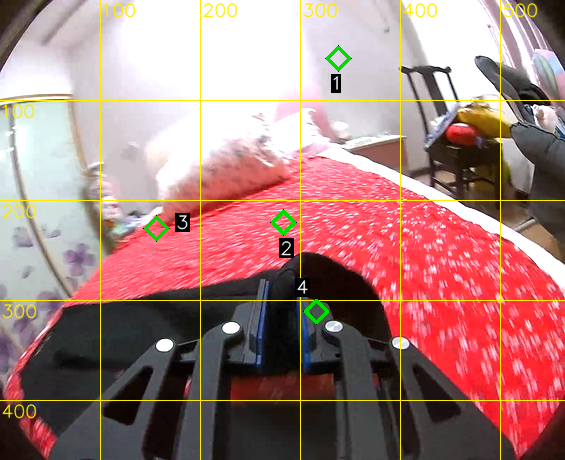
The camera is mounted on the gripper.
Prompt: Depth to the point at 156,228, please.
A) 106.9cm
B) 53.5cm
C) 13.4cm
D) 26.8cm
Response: A

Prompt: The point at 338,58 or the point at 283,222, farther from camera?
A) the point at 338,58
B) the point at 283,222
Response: A

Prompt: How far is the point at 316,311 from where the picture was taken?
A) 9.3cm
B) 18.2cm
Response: A

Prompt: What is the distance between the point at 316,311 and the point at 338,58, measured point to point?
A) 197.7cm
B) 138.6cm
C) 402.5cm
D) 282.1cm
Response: A

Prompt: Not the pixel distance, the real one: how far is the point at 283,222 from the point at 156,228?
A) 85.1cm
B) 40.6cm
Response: A

